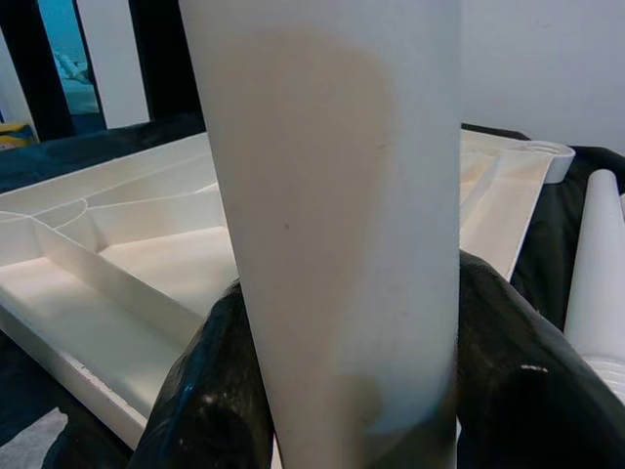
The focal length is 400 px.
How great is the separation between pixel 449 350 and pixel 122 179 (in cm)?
32.5

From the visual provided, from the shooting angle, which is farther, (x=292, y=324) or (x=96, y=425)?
(x=96, y=425)

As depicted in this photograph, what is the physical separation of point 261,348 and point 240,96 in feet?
0.128

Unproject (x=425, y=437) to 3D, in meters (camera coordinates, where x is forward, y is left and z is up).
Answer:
(0.064, -0.019, -0.034)

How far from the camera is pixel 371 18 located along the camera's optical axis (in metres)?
0.050

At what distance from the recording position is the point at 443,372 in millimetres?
63

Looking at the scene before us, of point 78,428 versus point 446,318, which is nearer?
point 446,318

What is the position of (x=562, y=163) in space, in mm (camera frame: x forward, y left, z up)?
(406, -261, 67)

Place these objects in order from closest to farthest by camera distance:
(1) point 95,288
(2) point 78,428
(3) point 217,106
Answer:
(3) point 217,106
(2) point 78,428
(1) point 95,288

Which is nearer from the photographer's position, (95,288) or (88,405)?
(88,405)

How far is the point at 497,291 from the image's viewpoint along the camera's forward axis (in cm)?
6.6

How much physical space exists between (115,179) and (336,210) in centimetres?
31.7

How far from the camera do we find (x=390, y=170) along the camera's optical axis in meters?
0.054

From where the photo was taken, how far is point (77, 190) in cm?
29.5

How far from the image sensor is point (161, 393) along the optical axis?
62 mm

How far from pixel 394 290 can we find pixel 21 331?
0.638ft

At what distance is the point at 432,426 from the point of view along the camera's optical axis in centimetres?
6.4

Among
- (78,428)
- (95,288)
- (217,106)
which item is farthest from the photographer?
(95,288)

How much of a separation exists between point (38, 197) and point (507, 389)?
0.307m

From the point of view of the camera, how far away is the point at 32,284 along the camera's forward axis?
0.226m

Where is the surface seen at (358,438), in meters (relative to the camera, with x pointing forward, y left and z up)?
(0.063, -0.008, -0.033)

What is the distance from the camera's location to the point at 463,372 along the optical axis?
6.3 cm
